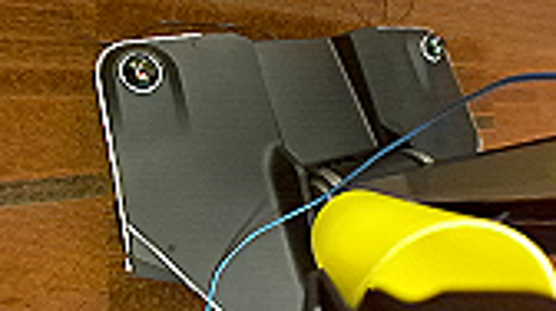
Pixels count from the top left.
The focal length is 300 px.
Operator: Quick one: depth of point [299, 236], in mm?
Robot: 394 millimeters.
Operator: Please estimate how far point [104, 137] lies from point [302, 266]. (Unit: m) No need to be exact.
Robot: 0.33 meters.
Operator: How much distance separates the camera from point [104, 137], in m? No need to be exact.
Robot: 0.43 meters.
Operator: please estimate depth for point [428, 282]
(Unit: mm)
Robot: 167 millimeters.
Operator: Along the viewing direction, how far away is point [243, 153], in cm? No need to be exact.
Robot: 42 centimeters.
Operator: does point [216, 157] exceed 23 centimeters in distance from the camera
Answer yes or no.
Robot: Yes.
